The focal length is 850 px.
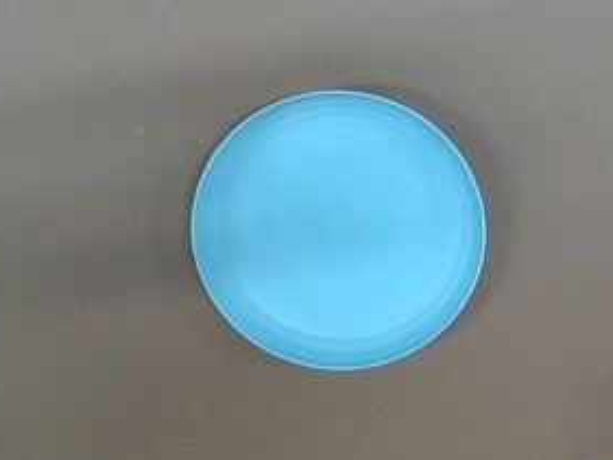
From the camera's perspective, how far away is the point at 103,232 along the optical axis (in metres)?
0.618

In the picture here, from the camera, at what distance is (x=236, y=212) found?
595 mm

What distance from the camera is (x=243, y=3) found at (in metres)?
0.556

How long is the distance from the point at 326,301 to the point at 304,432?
0.360 feet

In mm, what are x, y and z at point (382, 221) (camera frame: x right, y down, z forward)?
(54, -6, 589)

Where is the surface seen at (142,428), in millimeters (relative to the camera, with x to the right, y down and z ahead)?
(-122, 149, 663)

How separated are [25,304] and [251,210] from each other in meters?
0.185

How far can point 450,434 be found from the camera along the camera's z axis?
2.092 feet

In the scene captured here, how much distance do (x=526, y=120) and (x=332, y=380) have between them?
238mm

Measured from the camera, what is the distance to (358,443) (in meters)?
0.648

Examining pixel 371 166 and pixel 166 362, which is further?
pixel 166 362

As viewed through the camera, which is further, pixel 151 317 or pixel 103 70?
pixel 151 317

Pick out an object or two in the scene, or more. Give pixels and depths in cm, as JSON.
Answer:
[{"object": "light blue plate", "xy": [339, 227], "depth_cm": 59.4}]

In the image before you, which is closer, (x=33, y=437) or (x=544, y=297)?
(x=544, y=297)

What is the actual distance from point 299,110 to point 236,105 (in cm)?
4.4

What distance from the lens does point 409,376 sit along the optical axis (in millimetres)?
627

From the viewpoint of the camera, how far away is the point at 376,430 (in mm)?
643

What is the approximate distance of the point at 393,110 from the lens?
56.1cm
